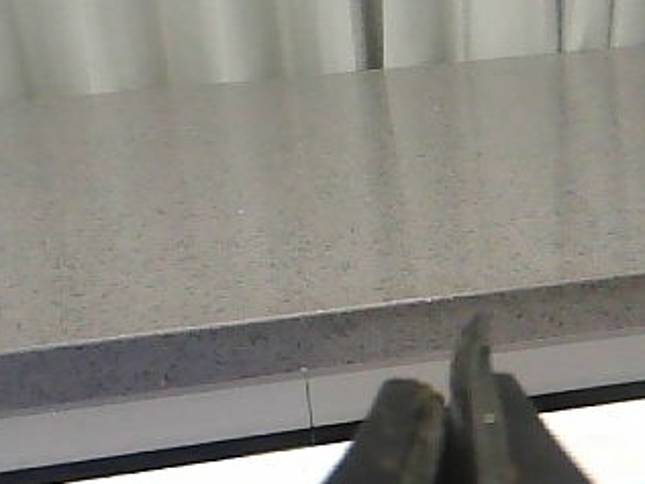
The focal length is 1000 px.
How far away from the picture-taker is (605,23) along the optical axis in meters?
1.165

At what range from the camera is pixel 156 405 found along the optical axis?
0.639 meters

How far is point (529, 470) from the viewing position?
92mm

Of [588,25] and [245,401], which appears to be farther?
[588,25]

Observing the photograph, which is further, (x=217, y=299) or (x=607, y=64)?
(x=607, y=64)

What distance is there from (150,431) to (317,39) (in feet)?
2.070

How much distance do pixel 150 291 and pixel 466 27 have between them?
2.076 ft

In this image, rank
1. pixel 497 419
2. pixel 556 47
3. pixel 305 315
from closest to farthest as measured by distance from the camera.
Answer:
1. pixel 497 419
2. pixel 305 315
3. pixel 556 47

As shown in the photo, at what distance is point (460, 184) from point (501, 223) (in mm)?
89

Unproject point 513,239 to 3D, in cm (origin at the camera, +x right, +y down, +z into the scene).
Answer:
(13.1, -0.1, 67.8)

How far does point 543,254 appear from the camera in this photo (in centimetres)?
64.7

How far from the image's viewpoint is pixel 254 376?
63.1 cm

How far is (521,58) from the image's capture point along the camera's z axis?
3.804 ft

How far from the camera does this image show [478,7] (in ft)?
3.772

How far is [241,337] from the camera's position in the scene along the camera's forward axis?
61.9 centimetres

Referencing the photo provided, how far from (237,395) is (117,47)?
2.045ft

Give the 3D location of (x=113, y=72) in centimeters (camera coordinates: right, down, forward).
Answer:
(-23.2, -19.1, 115.9)

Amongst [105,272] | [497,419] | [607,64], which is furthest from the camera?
[607,64]

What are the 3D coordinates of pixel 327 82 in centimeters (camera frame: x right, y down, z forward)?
(0.6, -18.2, 114.4)

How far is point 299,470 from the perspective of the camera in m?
0.626

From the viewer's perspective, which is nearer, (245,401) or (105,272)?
(245,401)

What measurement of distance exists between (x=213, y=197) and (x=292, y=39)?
0.398 metres

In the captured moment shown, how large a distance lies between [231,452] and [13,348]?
0.483 ft
